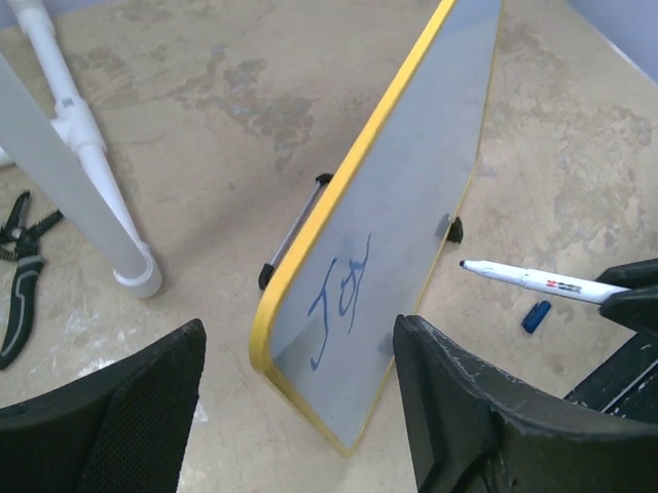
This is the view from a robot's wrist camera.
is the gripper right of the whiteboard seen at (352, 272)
No
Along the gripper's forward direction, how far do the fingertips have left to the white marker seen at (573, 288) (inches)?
Around 1.5 inches forward.
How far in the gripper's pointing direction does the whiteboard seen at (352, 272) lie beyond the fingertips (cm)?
5.5 centimetres or so.
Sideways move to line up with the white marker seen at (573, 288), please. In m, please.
0.118 metres right, more or less.
